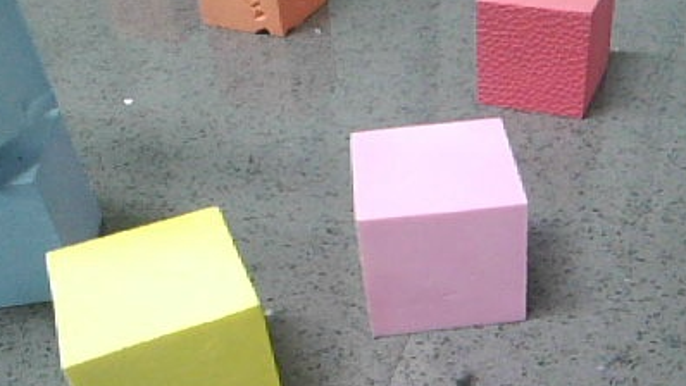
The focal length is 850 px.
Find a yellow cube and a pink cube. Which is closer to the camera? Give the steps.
Yellow cube: at (162, 328), depth ≈ 26.1 cm
Pink cube: at (438, 195), depth ≈ 30.9 cm
Depths: 26.1 < 30.9
Answer: yellow cube
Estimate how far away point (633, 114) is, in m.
0.459
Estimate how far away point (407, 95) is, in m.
0.486
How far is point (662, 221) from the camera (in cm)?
38.6
